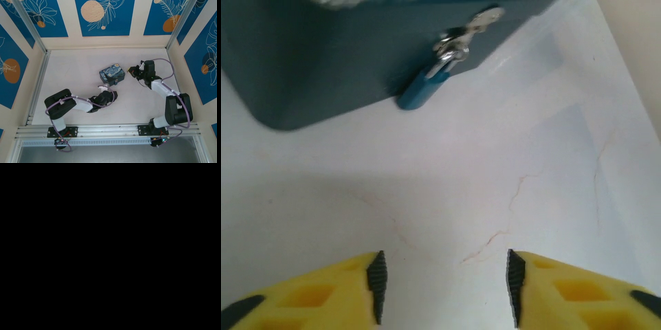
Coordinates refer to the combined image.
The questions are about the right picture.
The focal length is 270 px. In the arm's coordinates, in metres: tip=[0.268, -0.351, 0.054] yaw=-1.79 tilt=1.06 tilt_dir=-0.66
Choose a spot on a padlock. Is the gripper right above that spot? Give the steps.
Padlock: pixel (424, 86)
Spot straight below the gripper: (394, 272)
Offset right in the image ≈ -0.002 m
Offset up in the image ≈ 0.090 m
Image right, in the arm's axes = (cos(yaw), sin(yaw)) = (cos(-1.79), sin(-1.79)) = (-0.217, -0.976)
Image up, in the arm's axes = (-sin(yaw), cos(yaw)) = (0.976, -0.217)
Move = offset right * image right + offset up * image up = -0.002 * (-0.217, -0.976) + 0.090 * (0.976, -0.217) = (0.088, -0.018) m
Goal = tip + move = (0.268, -0.351) + (0.088, -0.018) = (0.356, -0.369) m
Length of the move = sqrt(0.088^2 + (-0.018)^2) = 0.090 m
Lined up (within 0.02 m)? 0.090 >= 0.02, so no
